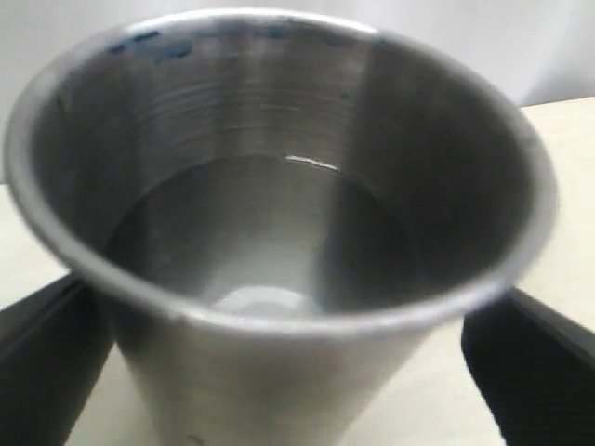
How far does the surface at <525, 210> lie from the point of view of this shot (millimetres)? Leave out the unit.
81

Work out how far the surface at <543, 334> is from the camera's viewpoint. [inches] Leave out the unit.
3.5

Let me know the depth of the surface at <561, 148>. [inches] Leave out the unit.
12.7

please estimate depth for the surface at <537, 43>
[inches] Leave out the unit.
12.9

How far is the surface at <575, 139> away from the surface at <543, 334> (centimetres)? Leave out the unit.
29.8

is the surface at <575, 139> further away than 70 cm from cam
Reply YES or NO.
NO

